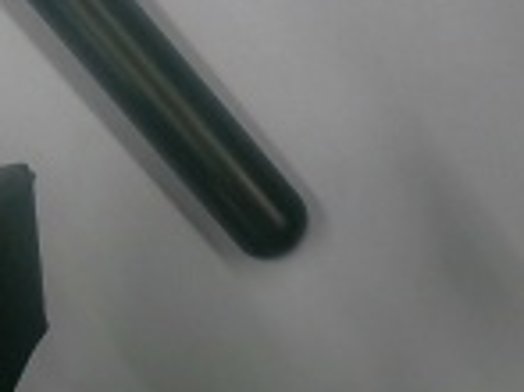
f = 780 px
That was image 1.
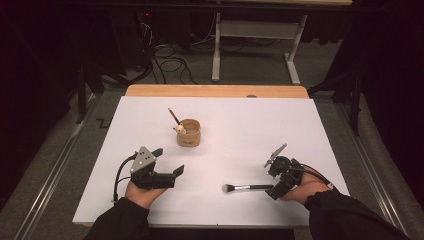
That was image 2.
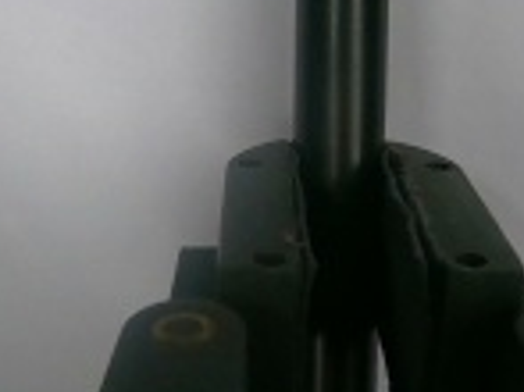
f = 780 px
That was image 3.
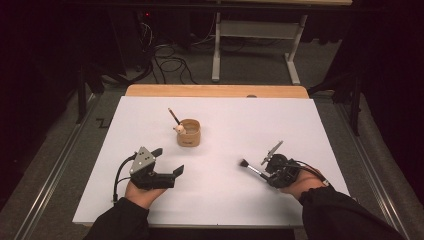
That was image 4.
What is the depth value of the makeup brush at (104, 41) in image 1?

10.8 centimetres.

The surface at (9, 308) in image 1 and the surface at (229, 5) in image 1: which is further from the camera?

The surface at (229, 5) in image 1.

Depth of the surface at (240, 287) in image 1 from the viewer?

12.5 centimetres.

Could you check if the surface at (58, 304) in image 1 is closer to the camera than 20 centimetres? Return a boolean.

True

